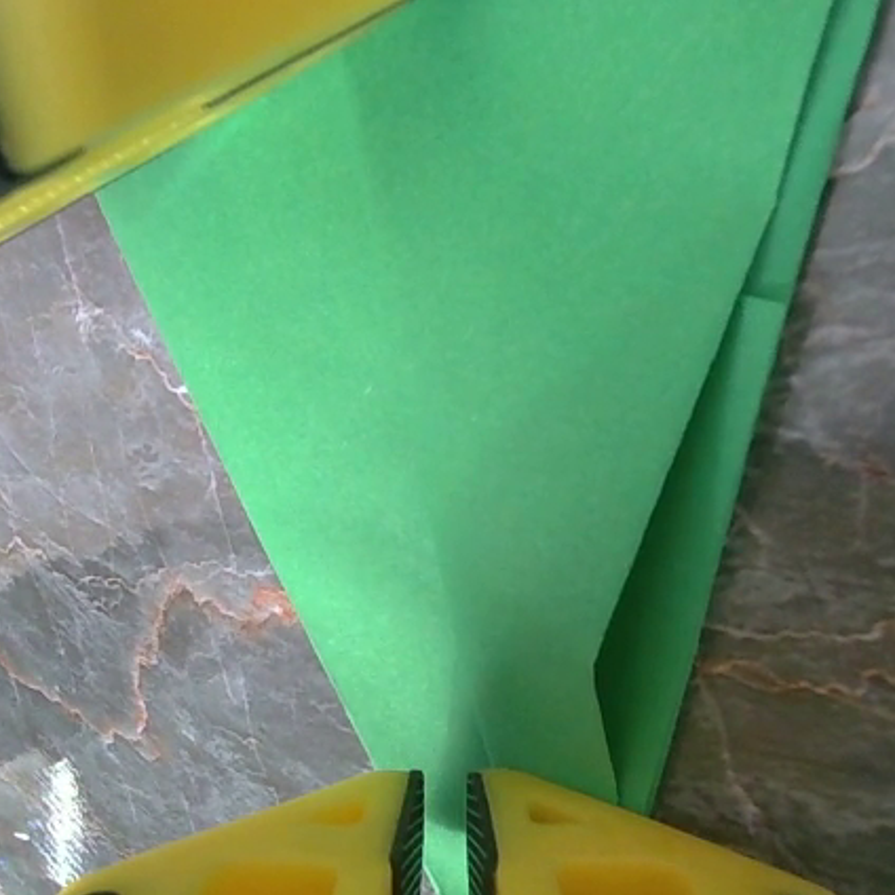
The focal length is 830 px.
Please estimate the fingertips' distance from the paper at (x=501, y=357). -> approx 0.052 metres
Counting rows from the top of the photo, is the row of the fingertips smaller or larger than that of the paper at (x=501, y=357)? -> larger
